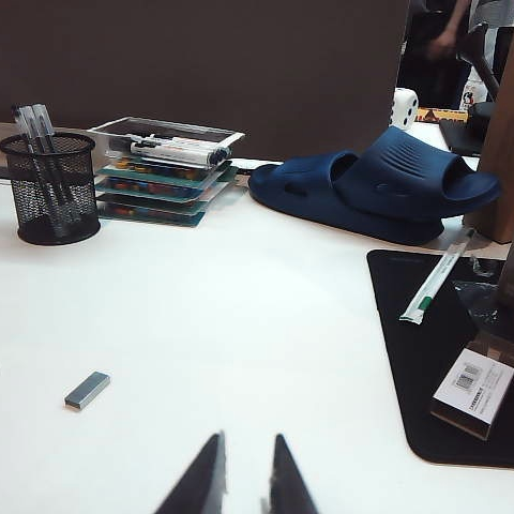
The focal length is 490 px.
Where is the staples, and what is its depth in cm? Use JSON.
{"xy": [87, 390], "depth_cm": 32.5}
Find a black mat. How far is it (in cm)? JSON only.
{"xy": [413, 352], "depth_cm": 38.7}
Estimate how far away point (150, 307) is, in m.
0.422
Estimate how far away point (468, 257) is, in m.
0.542
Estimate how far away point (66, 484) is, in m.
0.267
